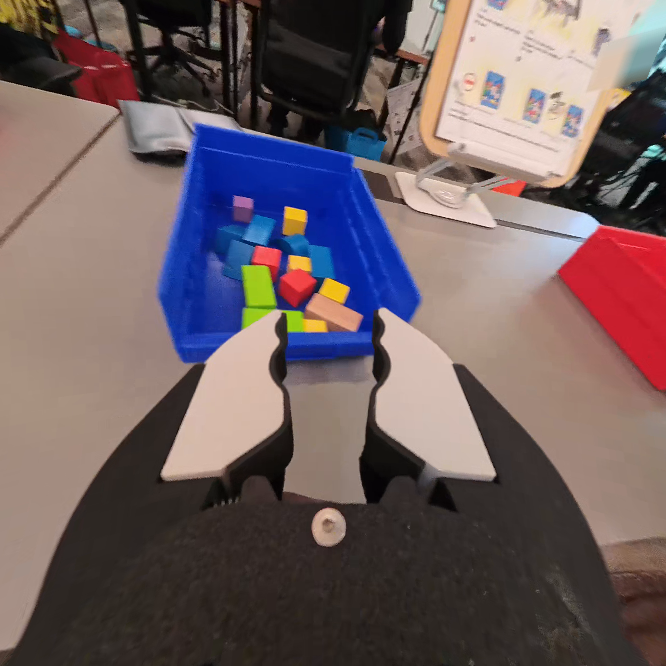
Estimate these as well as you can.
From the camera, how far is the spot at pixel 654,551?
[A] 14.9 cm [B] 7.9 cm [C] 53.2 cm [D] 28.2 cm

D

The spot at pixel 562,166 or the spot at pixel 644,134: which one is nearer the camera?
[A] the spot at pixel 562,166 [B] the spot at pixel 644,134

A

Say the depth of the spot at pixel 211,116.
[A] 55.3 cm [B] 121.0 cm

A

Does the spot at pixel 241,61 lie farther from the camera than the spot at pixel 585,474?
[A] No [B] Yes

B

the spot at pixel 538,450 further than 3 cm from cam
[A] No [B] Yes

B

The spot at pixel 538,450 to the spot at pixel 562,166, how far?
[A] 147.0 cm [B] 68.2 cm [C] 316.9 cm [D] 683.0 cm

B

